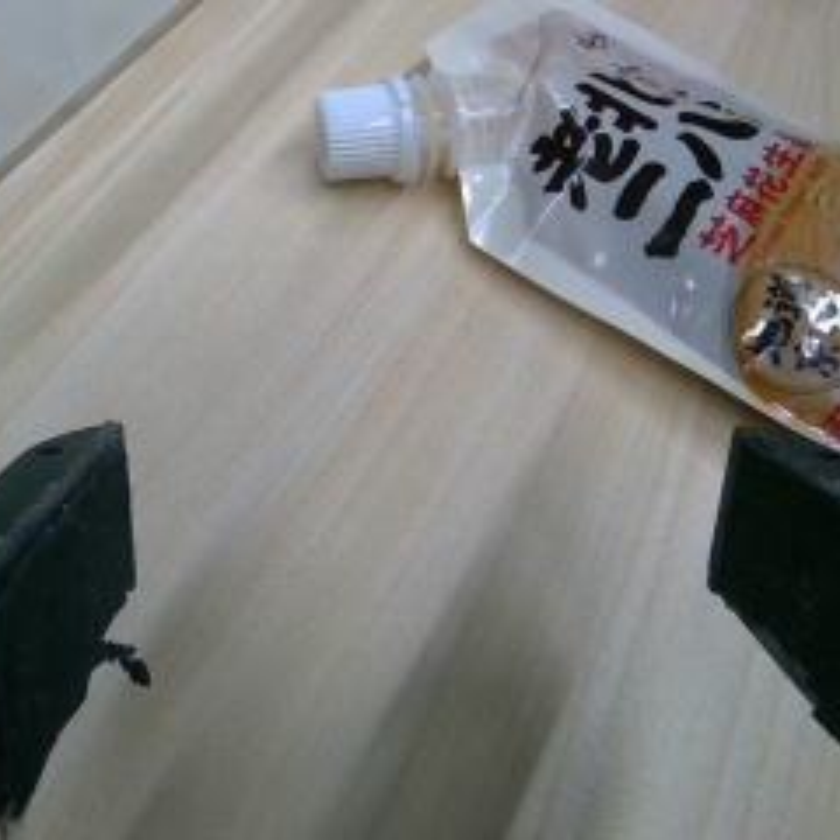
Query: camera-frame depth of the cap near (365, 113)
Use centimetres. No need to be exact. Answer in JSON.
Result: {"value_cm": 15}
